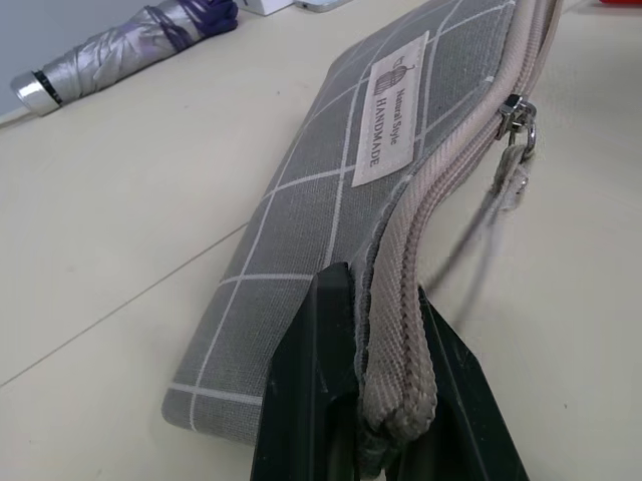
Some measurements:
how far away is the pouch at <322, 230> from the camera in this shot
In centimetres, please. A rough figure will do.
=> 12
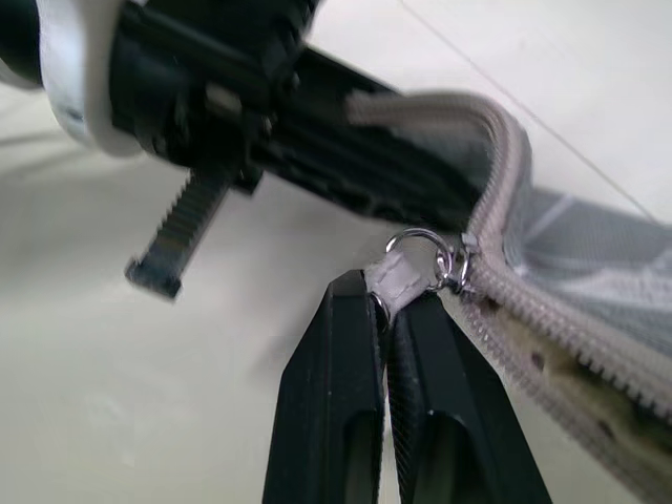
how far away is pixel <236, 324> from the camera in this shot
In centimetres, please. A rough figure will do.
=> 14
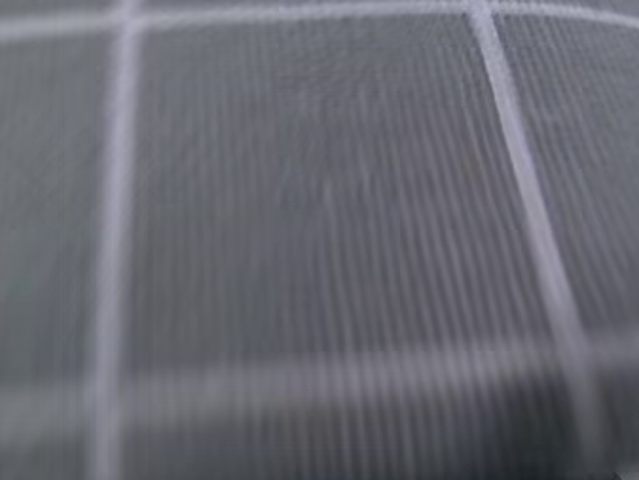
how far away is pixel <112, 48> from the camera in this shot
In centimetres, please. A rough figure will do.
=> 8
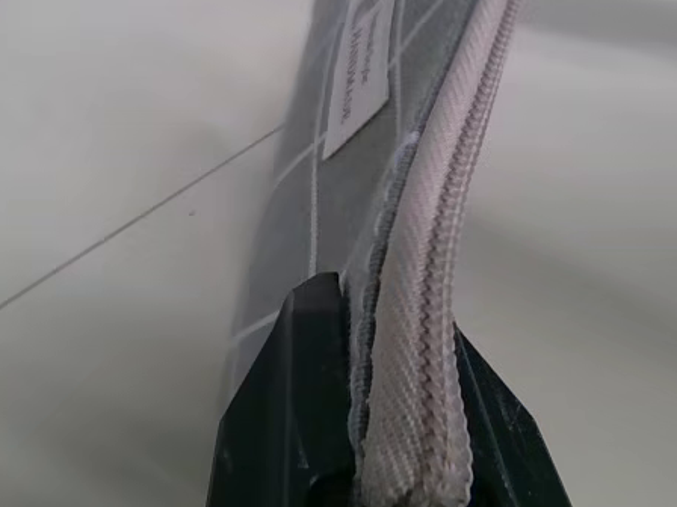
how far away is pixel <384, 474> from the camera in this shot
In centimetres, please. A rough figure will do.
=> 6
